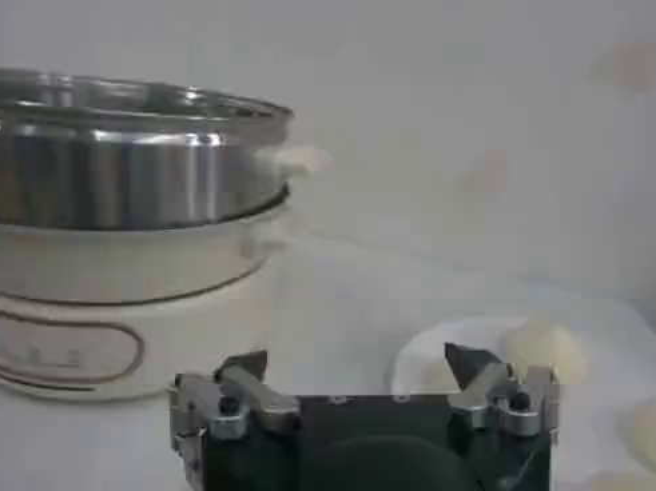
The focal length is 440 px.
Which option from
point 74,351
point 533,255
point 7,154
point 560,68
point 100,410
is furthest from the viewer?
point 533,255

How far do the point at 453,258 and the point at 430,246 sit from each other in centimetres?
4.1

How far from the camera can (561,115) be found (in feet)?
1.976

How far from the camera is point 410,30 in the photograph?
0.612 m

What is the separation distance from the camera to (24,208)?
0.862ft

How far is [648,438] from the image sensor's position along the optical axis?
34.3 centimetres

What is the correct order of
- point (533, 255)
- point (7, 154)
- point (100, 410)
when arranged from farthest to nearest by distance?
point (533, 255)
point (100, 410)
point (7, 154)

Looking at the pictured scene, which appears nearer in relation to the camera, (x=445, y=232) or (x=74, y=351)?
(x=74, y=351)

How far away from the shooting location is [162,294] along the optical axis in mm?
313

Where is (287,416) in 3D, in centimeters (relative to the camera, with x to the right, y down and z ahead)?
(-1.1, 4.9, 12.4)

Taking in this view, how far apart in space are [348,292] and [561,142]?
1.233ft

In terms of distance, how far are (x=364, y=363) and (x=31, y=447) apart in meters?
0.274

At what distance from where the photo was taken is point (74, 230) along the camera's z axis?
271 millimetres

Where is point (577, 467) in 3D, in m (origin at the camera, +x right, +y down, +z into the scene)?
(0.185, 0.164, 0.312)

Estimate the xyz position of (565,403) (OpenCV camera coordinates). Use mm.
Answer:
(214, 142, 382)

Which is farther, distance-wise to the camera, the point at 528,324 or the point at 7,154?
the point at 528,324

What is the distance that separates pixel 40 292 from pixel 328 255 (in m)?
0.437

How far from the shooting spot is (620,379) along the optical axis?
0.415 meters

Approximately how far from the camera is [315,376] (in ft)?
1.315

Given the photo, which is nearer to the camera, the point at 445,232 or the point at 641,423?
the point at 641,423

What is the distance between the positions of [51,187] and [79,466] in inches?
7.45

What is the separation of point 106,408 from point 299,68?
0.529 metres

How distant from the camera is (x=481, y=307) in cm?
55.4
